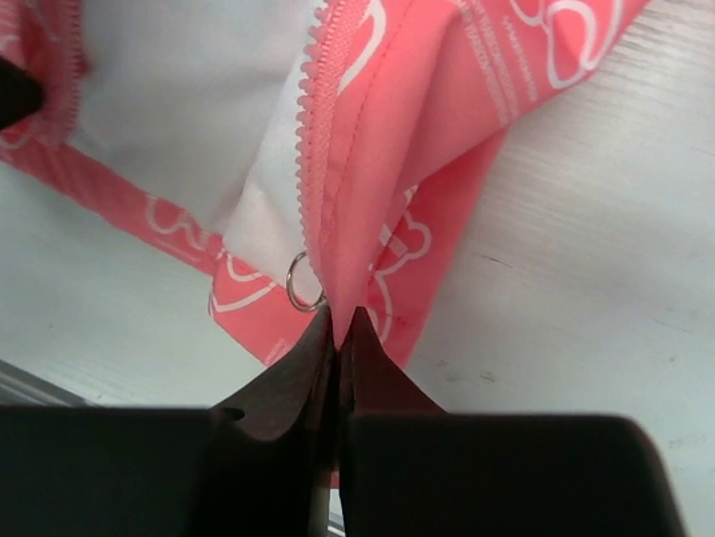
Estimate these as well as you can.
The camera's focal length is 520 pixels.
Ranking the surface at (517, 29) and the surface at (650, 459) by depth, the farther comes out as the surface at (517, 29).
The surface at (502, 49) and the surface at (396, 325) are 11.1cm apart.
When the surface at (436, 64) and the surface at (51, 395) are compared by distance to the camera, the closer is the surface at (436, 64).
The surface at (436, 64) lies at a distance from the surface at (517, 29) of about 2.5cm.
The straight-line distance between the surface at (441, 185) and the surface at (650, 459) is 16.2cm.
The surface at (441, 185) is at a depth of 18.9cm.
